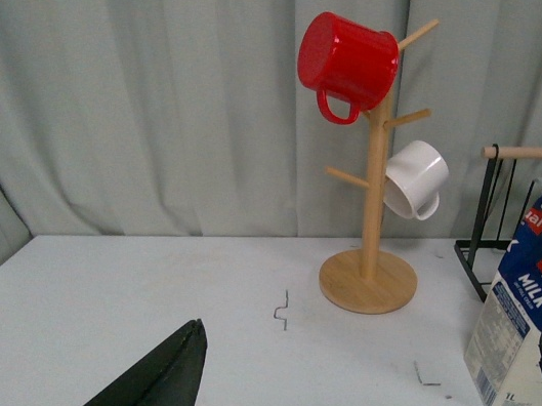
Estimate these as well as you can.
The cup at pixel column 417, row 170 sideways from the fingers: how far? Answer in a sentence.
The sideways correction needed to align the end effector with the cup at pixel column 417, row 170 is 91 mm to the right.
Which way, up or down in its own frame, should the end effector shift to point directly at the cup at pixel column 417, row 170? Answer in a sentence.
For pointing at the cup at pixel column 417, row 170, the required vertical shift in the gripper's frame is down.
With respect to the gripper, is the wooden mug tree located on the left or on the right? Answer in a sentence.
Horizontally, the wooden mug tree is offset from the gripper to the right.
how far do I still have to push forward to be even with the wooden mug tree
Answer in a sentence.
Along the gripper's pointing direction, the wooden mug tree lies ahead of the fingertips by 340 mm.
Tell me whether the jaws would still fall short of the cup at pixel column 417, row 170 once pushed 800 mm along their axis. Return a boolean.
false
